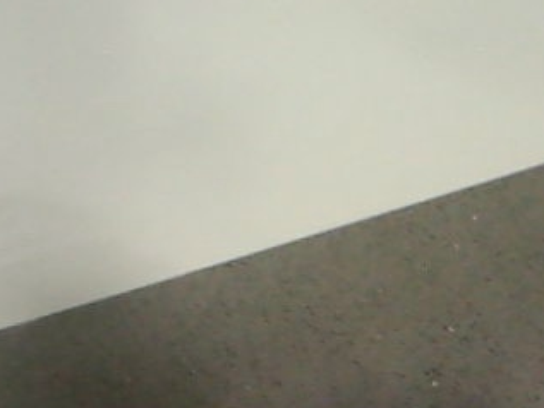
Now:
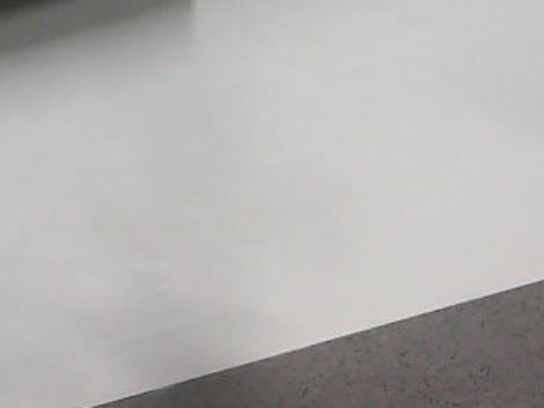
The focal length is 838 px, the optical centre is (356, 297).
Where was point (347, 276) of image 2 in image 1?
[223, 199]
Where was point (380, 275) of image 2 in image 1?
[259, 196]
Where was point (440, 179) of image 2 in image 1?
[320, 91]
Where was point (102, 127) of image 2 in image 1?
out of view
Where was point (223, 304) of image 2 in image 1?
[86, 231]
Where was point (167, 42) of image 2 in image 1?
out of view
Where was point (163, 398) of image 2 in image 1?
[24, 335]
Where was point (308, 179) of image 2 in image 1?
[172, 91]
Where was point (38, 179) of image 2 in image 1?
out of view
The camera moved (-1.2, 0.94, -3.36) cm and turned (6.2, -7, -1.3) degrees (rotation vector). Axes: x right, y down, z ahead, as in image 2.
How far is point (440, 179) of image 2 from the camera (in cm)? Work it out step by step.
Same point in image 1: (320, 91)
Lens distortion: small
Corrected for the turn = (320, 91) rotated by (-6.2, 7, 1.3) degrees = (426, 185)
Parallax in x = 426 - 440 = -14 px
Pixels from centre = 426 - 356 = 70 px
Depth = (focal length · move right - pixels from centre · move ahead) / parallax = (838 · (-1.2) - 70 · (-3.36)) / (-14) = (-1005.6 - (-235.2)) / (-14) = -770.4 / (-14) = 55.0 cm
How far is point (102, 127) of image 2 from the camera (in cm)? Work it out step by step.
Same point in image 1: out of view, so can't triangulate
Depth by eye ≈ 48.6 cm
